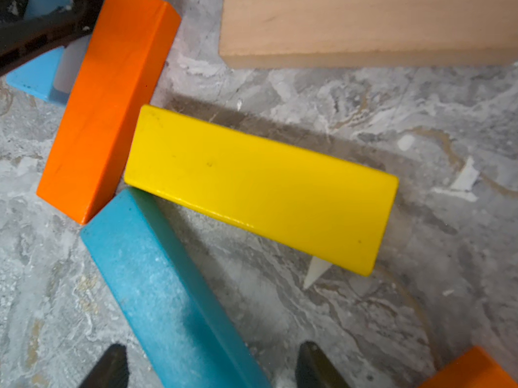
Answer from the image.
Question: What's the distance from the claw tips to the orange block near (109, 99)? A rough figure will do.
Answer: Roughly 4 in.

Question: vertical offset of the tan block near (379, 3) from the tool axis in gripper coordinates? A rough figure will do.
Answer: Up by 3 in.

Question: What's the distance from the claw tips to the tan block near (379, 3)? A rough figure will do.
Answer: Roughly 4 in.

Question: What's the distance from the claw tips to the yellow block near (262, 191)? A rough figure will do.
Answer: Roughly 2 in.

